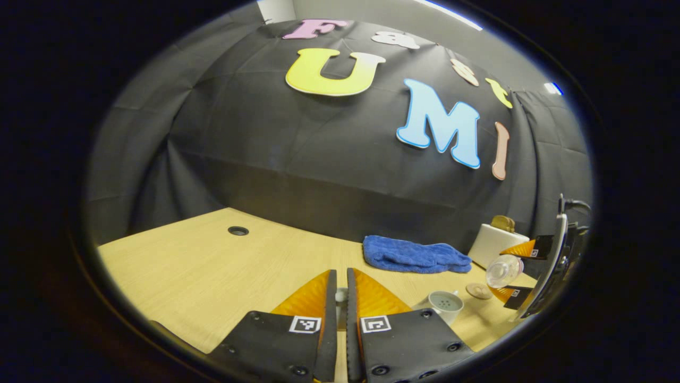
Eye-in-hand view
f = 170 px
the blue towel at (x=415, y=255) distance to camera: 44.2cm.
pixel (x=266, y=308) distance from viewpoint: 17.0cm.
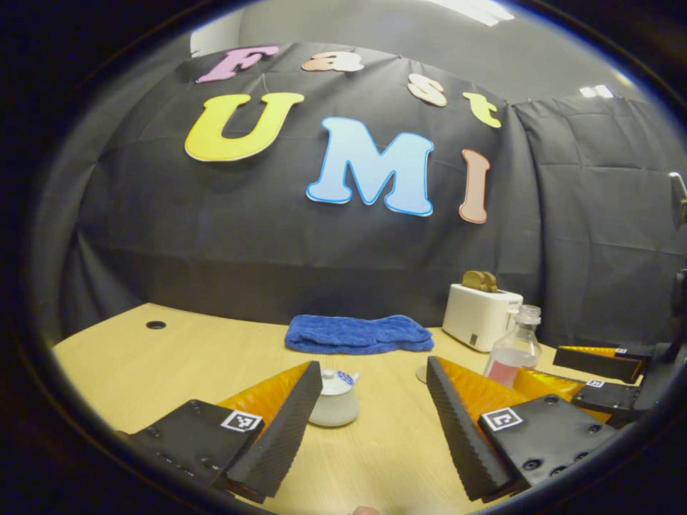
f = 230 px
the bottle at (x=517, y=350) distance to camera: 18.2cm.
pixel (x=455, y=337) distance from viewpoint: 57.6cm.
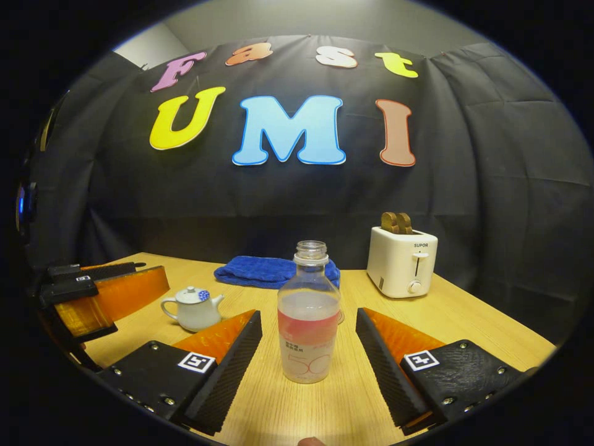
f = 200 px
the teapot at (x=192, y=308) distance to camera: 23.5cm.
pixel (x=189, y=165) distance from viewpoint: 58.3cm.
